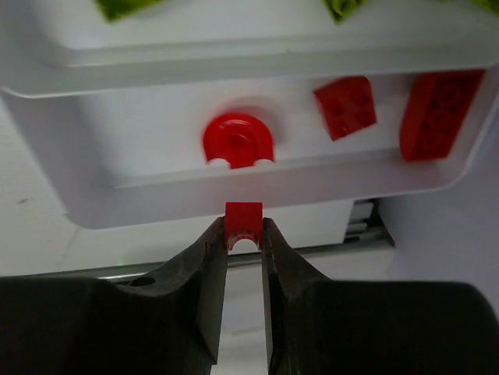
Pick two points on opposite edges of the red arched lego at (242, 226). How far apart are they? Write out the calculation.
Physical size ≈ 1.5 cm
Edge pixels: (224, 226), (262, 226)
Size in pixels = 262 - 224 = 38 px
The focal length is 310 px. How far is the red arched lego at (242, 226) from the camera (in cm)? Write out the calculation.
Depth = focal length × physical size / size in pixels = 310 × 1.5 / 38 = 12.2 cm
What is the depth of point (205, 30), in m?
0.168
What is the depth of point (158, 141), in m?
0.210
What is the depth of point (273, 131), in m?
0.216
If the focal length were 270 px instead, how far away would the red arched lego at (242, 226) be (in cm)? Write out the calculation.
Depth = focal length × physical size / size in pixels = 270 × 1.5 / 38 = 10.7 cm
